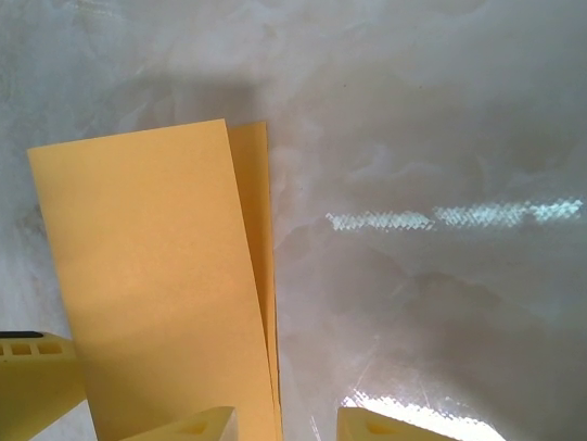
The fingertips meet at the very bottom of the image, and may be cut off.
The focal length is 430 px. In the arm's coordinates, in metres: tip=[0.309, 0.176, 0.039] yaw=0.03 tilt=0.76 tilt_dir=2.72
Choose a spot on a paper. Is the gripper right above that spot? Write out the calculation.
Paper: at (141, 211)
Going straight down, the gripper lands at: (361, 381)
Offset right in the picture ≈ -0.066 m
Offset up in the picture ≈ 0.046 m
Picture right, in the arm's axes = (cos(yaw), sin(yaw)) = (cos(0.03), sin(0.03)) = (1.000, 0.030)
Picture up, in the arm's axes = (-sin(yaw), cos(yaw)) = (-0.030, 1.000)
Move = offset right * picture right + offset up * picture up = -0.066 * (1.000, 0.030) + 0.046 * (-0.030, 1.000) = (-0.067, 0.044) m
New position = tip + move = (0.309, 0.176) + (-0.067, 0.044) = (0.242, 0.220) m
Length of the move = sqrt((-0.067)^2 + 0.044^2) = 0.080 m
Lined up (within 0.02 m)? 0.080 >= 0.02, so no
